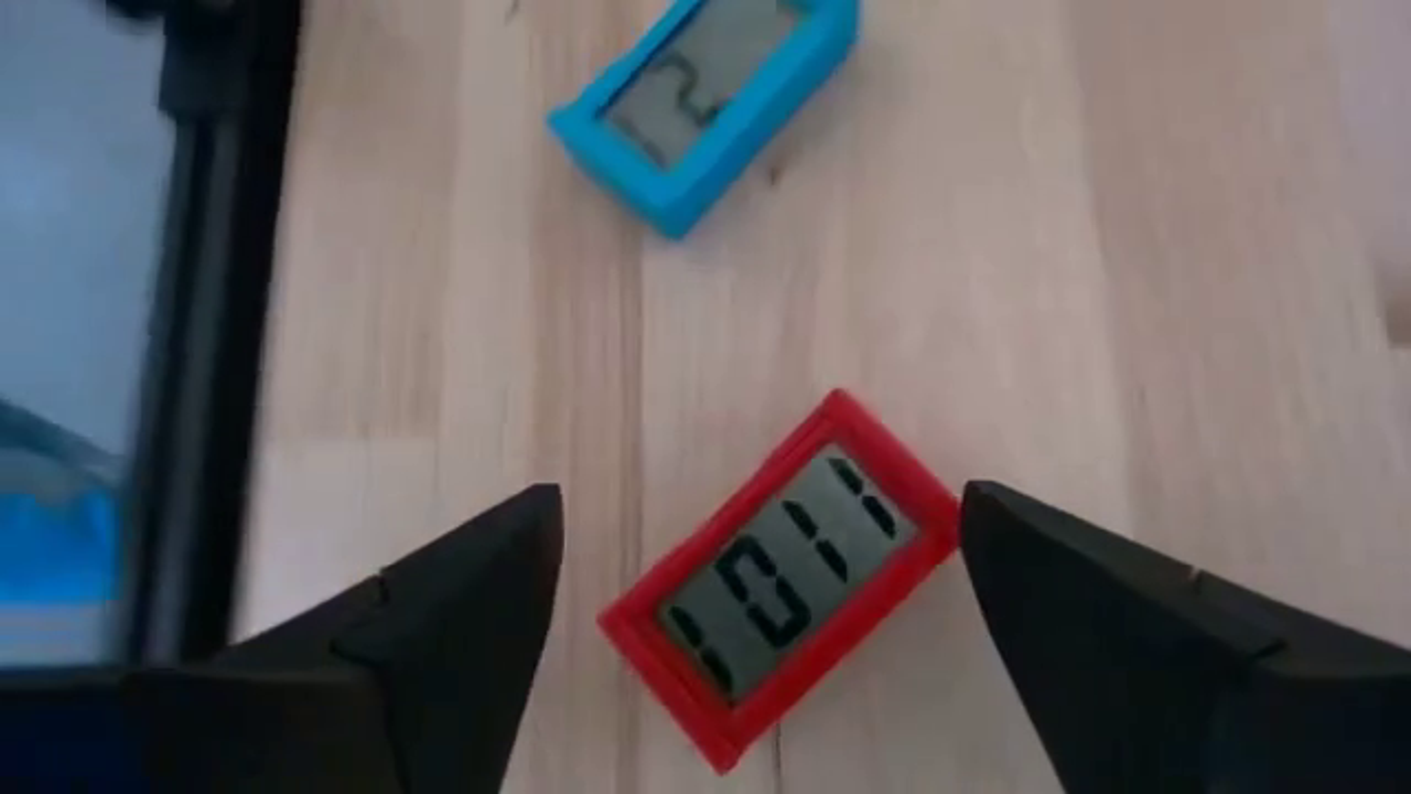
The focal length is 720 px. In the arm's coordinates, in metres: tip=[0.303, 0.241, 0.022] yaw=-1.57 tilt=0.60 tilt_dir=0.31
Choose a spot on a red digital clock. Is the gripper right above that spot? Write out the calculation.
Red digital clock: at (785, 567)
Where the gripper would land: (785, 520)
Gap right in the image ≈ 0.000 m
Gap up in the image ≈ -0.008 m
Image right, in the arm's axes = (cos(yaw), sin(yaw)) = (cos(-1.57), sin(-1.57)) = (0.001, -1.000)
Image up, in the arm's axes = (-sin(yaw), cos(yaw)) = (1.000, 0.001)
Move = gap right × image right + gap up × image up = 0.000 × (0.001, -1.000) + (-0.008) × (1.000, 0.001) = (-0.008, 0.000) m
New position = tip + move = (0.303, 0.241) + (-0.008, 0.000) = (0.295, 0.241) m
Length of the move = √((-0.008)² + 0.000²) = 0.008 m
Lined up (within 0.02 m)? 0.008 < 0.02, so yes
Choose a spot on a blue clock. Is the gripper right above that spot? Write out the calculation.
Blue clock: at (704, 100)
Where the gripper would land: (785, 520)
Gap right in the image ≈ -0.015 m
Gap up in the image ≈ 0.088 m
Image right, in the arm's axes = (cos(yaw), sin(yaw)) = (cos(-1.57), sin(-1.57)) = (0.001, -1.000)
Image up, in the arm's axes = (-sin(yaw), cos(yaw)) = (1.000, 0.001)
Move = gap right × image right + gap up × image up = -0.015 × (0.001, -1.000) + 0.088 × (1.000, 0.001) = (0.088, 0.015) m
New position = tip + move = (0.303, 0.241) + (0.088, 0.015) = (0.391, 0.256) m
Length of the move = √(0.088² + 0.015²) = 0.089 m
Lined up (within 0.02 m)? 0.089 ≥ 0.02, so no
